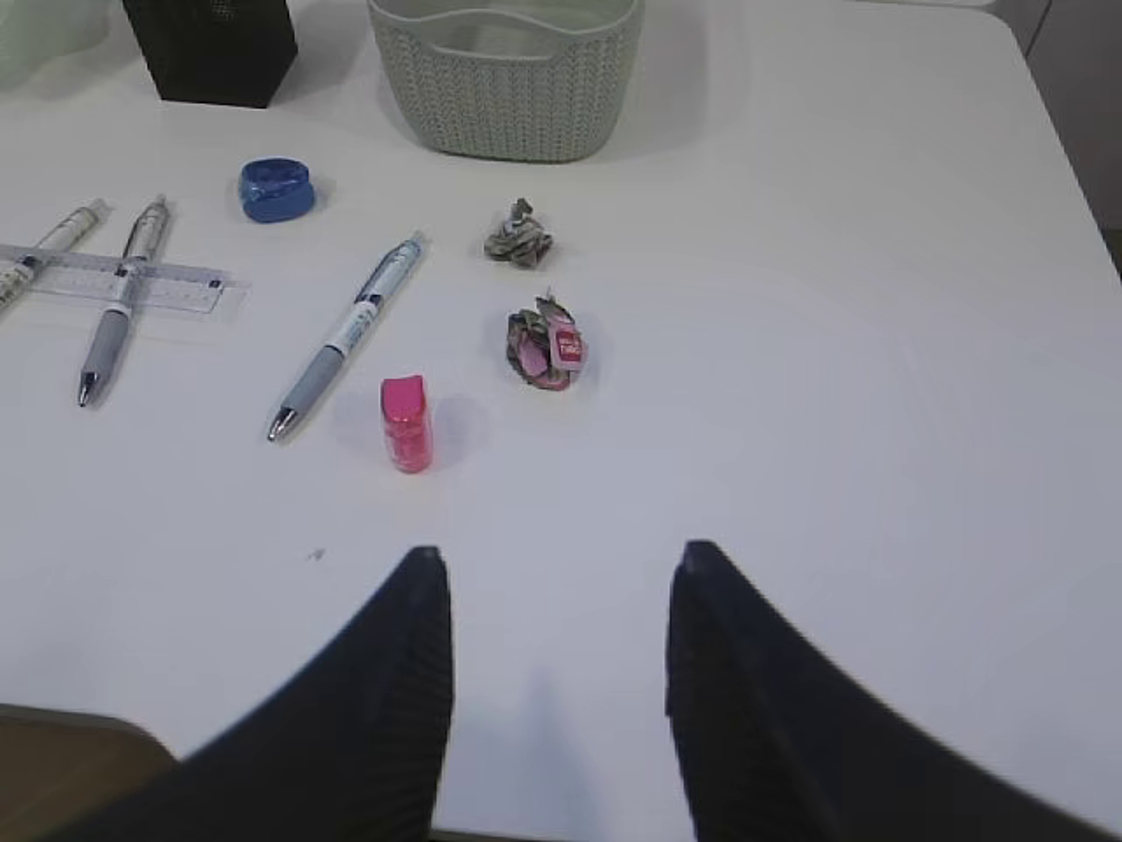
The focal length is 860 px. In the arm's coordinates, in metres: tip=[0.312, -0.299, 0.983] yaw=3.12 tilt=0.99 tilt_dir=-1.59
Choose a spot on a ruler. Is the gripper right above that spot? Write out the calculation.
Ruler: pixel (76, 276)
Spot straight below the gripper: (542, 790)
Offset right in the picture ≈ -0.242 m
Offset up in the picture ≈ 0.252 m
Picture right, in the arm's axes = (cos(yaw), sin(yaw)) = (cos(3.12), sin(3.12)) = (-1.000, 0.022)
Picture up, in the arm's axes = (-sin(yaw), cos(yaw)) = (-0.022, -1.000)
Move = offset right × picture right + offset up × picture up = -0.242 × (-1.000, 0.022) + 0.252 × (-0.022, -1.000) = (0.236, -0.257) m
Goal = tip + move = (0.312, -0.299) + (0.236, -0.257) = (0.548, -0.556) m
Length of the move = √(0.236² + (-0.257)²) = 0.349 m
Lined up (within 0.02 m)? 0.349 ≥ 0.02, so no
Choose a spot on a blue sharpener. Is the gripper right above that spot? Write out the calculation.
Blue sharpener: pixel (277, 193)
Spot straight below the gripper: (542, 790)
Offset right in the picture ≈ -0.147 m
Offset up in the picture ≈ 0.307 m
Picture right, in the arm's axes = (cos(yaw), sin(yaw)) = (cos(3.12), sin(3.12)) = (-1.000, 0.022)
Picture up, in the arm's axes = (-sin(yaw), cos(yaw)) = (-0.022, -1.000)
Move = offset right × picture right + offset up × picture up = -0.147 × (-1.000, 0.022) + 0.307 × (-0.022, -1.000) = (0.140, -0.310) m
Goal = tip + move = (0.312, -0.299) + (0.140, -0.310) = (0.452, -0.609) m
Length of the move = √(0.140² + (-0.310)²) = 0.340 m
Lined up (within 0.02 m)? 0.340 ≥ 0.02, so no
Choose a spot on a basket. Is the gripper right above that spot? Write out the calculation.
Basket: pixel (509, 79)
Spot straight below the gripper: (542, 790)
Offset right in the picture ≈ -0.018 m
Offset up in the picture ≈ 0.353 m
Picture right, in the arm's axes = (cos(yaw), sin(yaw)) = (cos(3.12), sin(3.12)) = (-1.000, 0.022)
Picture up, in the arm's axes = (-sin(yaw), cos(yaw)) = (-0.022, -1.000)
Move = offset right × picture right + offset up × picture up = -0.018 × (-1.000, 0.022) + 0.353 × (-0.022, -1.000) = (0.010, -0.353) m
Goal = tip + move = (0.312, -0.299) + (0.010, -0.353) = (0.322, -0.652) m
Length of the move = √(0.010² + (-0.353)²) = 0.353 m
Lined up (within 0.02 m)? 0.353 ≥ 0.02, so no
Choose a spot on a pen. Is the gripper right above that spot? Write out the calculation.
Pen: pixel (395, 267)
Spot straight below the gripper: (542, 790)
Offset right in the picture ≈ -0.079 m
Offset up in the picture ≈ 0.258 m
Picture right, in the arm's axes = (cos(yaw), sin(yaw)) = (cos(3.12), sin(3.12)) = (-1.000, 0.022)
Picture up, in the arm's axes = (-sin(yaw), cos(yaw)) = (-0.022, -1.000)
Move = offset right × picture right + offset up × picture up = -0.079 × (-1.000, 0.022) + 0.258 × (-0.022, -1.000) = (0.073, -0.260) m
Goal = tip + move = (0.312, -0.299) + (0.073, -0.260) = (0.385, -0.559) m
Length of the move = √(0.073² + (-0.260)²) = 0.270 m
Lined up (within 0.02 m)? 0.270 ≥ 0.02, so no
